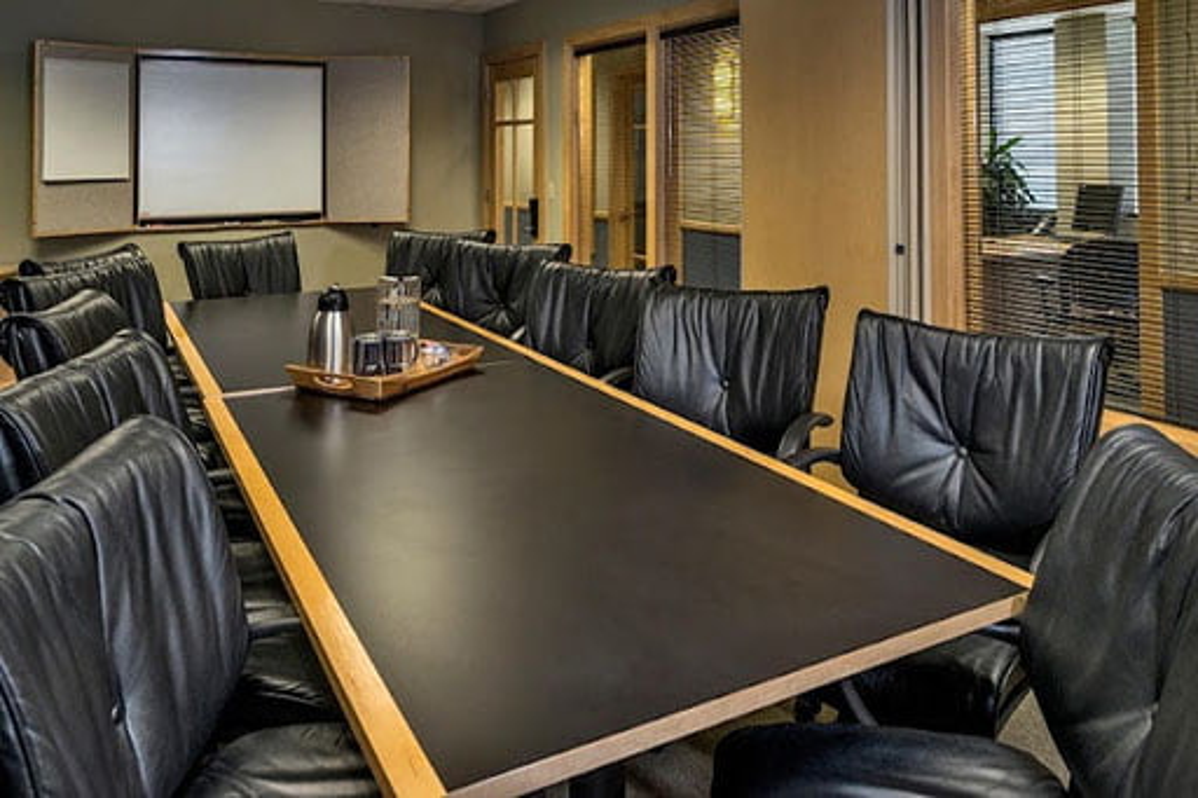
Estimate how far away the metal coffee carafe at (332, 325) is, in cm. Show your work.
Edges: (332, 285), (330, 374)
Actual span ≈ 25.6 cm
Span in pixels = √((332 - 330)² + (374 - 285)²) = 89 px
Focal length ≈ 980 px
Distance = focal length × actual span / span in pixels = 980 × 25.6 / 89 = 281.9 cm
